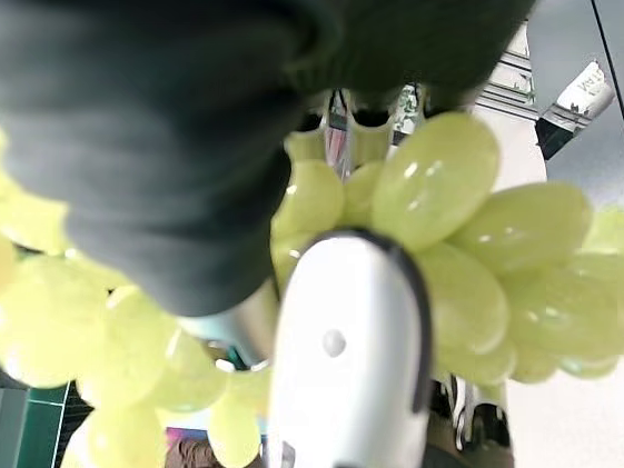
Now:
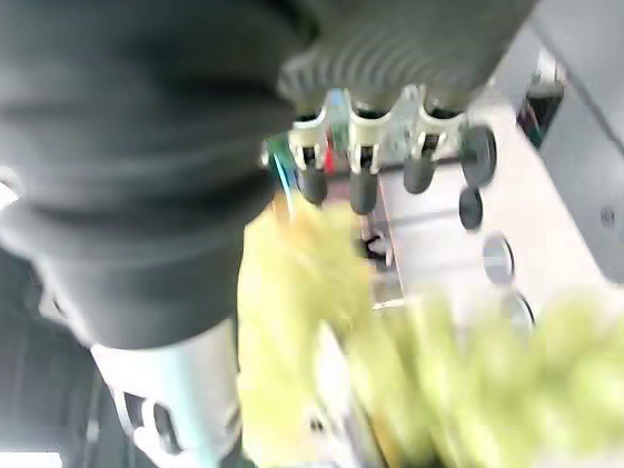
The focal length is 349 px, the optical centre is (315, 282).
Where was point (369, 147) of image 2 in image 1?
moved
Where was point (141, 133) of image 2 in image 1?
on the gripper
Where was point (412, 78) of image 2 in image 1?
on the gripper
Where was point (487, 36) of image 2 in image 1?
on the gripper
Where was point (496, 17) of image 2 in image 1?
on the gripper
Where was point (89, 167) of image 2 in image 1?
moved
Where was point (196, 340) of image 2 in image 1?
on the gripper
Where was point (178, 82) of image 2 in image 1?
on the gripper
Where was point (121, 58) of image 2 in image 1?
on the gripper
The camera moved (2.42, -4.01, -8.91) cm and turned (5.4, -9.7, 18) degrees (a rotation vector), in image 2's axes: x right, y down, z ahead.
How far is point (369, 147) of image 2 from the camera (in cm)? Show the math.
Match in image 1: it moved, so can't triangulate
Depth: about 15.2 cm
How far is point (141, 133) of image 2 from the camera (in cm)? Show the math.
Match in image 1: it moves with the camera, so can't triangulate
Depth: about 4.7 cm
